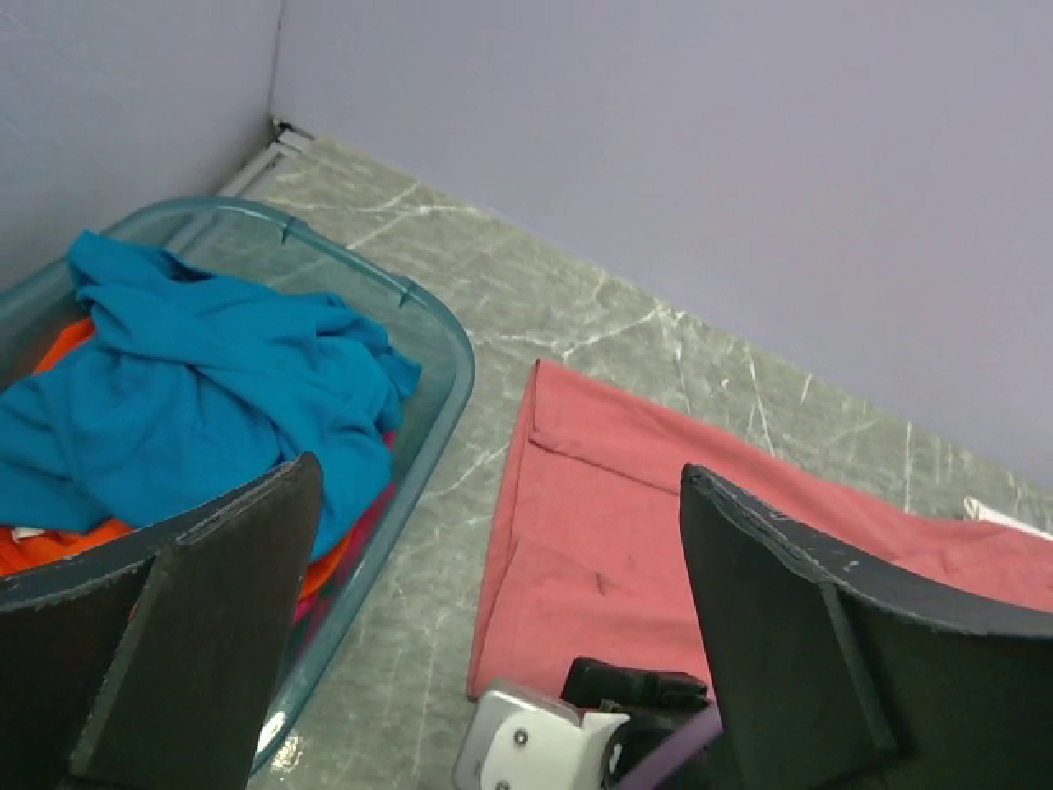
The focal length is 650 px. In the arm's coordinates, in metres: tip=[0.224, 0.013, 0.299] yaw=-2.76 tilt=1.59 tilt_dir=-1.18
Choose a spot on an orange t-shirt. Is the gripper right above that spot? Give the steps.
Orange t-shirt: pixel (33, 543)
Where the gripper would land: (306, 741)
Gap right in the picture ≈ -0.159 m
Gap up in the picture ≈ 0.068 m
Picture right, in the arm's axes = (cos(yaw), sin(yaw)) = (cos(-2.76), sin(-2.76)) = (-0.928, -0.372)
Picture up, in the arm's axes = (-sin(yaw), cos(yaw)) = (0.372, -0.928)
Move = gap right · picture right + gap up · picture up = -0.159 · (-0.928, -0.372) + 0.068 · (0.372, -0.928) = (0.173, -0.004) m
Target = tip + move = (0.224, 0.013) + (0.173, -0.004) = (0.397, 0.009) m
Distance to move = √(0.173² + (-0.004)²) = 0.173 m
Lined up (within 0.02 m)? 0.173 ≥ 0.02, so no
